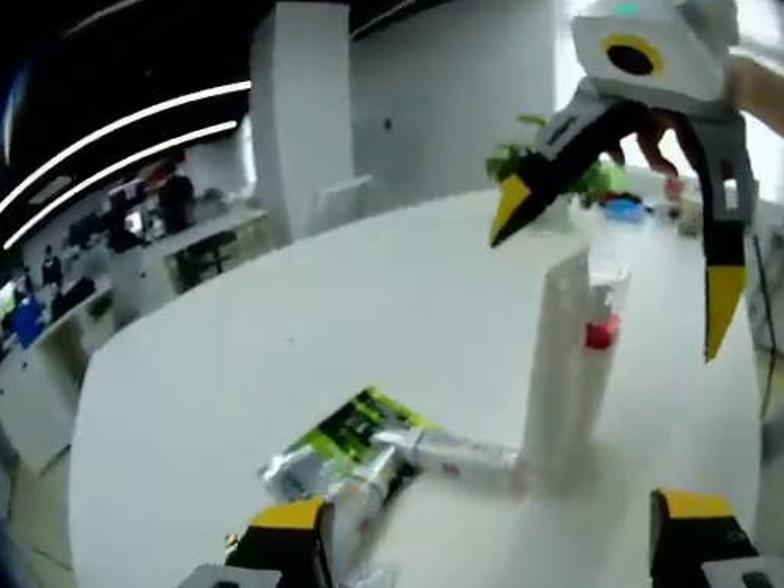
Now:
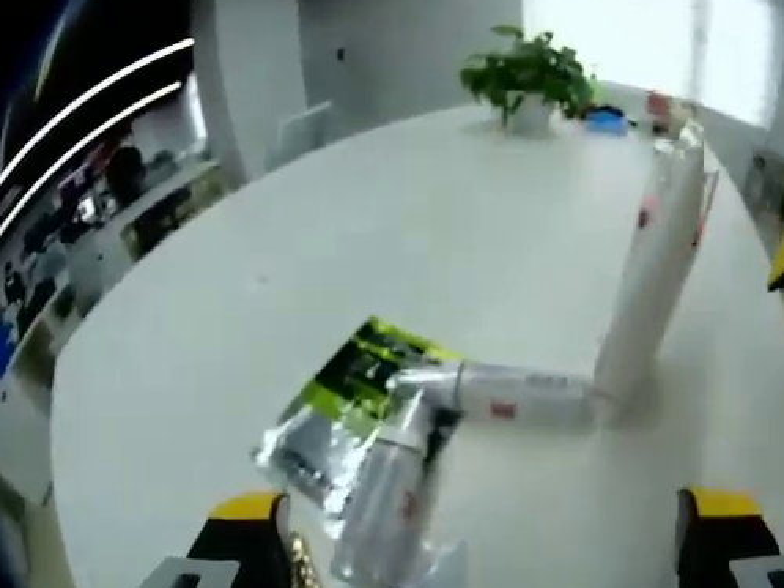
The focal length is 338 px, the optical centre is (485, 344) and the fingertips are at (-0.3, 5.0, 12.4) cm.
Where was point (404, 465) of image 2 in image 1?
[368, 498]
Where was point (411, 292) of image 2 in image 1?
[406, 370]
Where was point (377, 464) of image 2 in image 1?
[348, 493]
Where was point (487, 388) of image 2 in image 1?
[439, 451]
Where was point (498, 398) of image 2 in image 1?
[446, 459]
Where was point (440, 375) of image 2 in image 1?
[405, 437]
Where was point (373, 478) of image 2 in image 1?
[343, 500]
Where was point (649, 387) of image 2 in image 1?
[585, 464]
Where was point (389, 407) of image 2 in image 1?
[369, 456]
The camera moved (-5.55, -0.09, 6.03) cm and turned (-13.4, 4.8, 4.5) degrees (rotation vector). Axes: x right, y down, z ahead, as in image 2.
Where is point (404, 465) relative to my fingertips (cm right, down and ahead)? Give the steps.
In image 1: (368, 498)
Lens distortion: too large to triangulate
Depth by eye ≈ 17.0 cm
Right of the camera ≈ -4.4 cm
Down from the camera ≈ 6.6 cm
Offset = (right, down, depth) - fingertips = (-4.4, 6.6, 17.0) - (-0.3, 5.0, 12.4) = (-4.1, 1.6, 4.6) cm
Between the fingers? no
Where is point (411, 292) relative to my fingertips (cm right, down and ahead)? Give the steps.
In image 1: (406, 370)
Lens distortion: small
With the camera's turn undone = (406, 370) rotated by (13.4, -4.8, -4.5) degrees = (374, 298)
Shift in x = 374 - 411 = -37 px
Pixels from centre = 374 - 485 = -111 px
Depth = (focal length * move right - pixels from centre * move ahead) / shift = (338 * (-5.55) - (-111) * 6.03) / (-37) = (-1875.9 - (-669.33)) / (-37) = -1206.57 / (-37) = 32.6 cm
Right of the camera ≈ -7.3 cm
Down from the camera ≈ -5.1 cm
Offset = (right, down, depth) - fingertips = (-7.3, -5.1, 32.6) - (-0.3, 5.0, 12.4) = (-7.0, -10.1, 20.2) cm
Between the fingers? no
